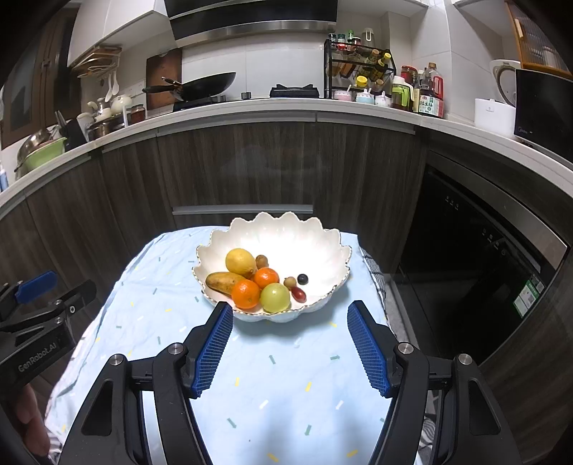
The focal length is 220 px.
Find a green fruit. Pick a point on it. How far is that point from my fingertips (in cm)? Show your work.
Where the fingertips would meet: pixel (291, 307), depth ≈ 12.9 cm
Green fruit: pixel (274, 298), depth ≈ 33.2 cm
Forward = object depth - fingertip depth = 33.2 - 12.9 = 20.3 cm
Right of the fingertips ≈ -2.4 cm
Down from the fingertips ≈ 4.2 cm
Total distance = sqrt(forward^2 + right^2 + down^2) = sqrt(20.3^2 + (-2.4)^2 + 4.2^2) = 20.9 cm
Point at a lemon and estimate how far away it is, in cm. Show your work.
Position in the image: (240, 262)
Edges: (226, 256), (257, 267)
Apparent size = sqrt((257 - 226)^2 + (267 - 256)^2) = 33 px
True size ≈ 6.1 cm
Distance = focal length * true size / apparent size = 220 * 6.1 / 33 = 40.7 cm
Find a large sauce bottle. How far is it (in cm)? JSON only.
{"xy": [431, 94], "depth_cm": 54.3}
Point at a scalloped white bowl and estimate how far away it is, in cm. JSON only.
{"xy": [304, 232], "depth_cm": 48.4}
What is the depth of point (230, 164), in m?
0.722
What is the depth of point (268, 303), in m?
0.333
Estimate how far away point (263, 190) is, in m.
0.778
